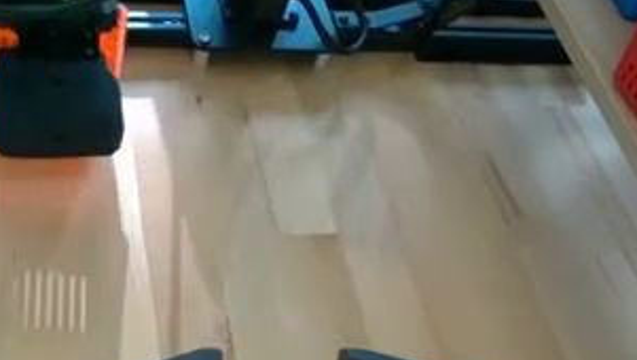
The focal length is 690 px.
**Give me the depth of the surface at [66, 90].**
Approx. 35.2 centimetres.

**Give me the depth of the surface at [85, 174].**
Approx. 49.2 centimetres.

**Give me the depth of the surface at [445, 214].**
Approx. 56.8 centimetres.

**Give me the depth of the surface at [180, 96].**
Approx. 57.0 centimetres.

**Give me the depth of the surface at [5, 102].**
Approx. 33.9 centimetres.

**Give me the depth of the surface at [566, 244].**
Approx. 58.4 centimetres.

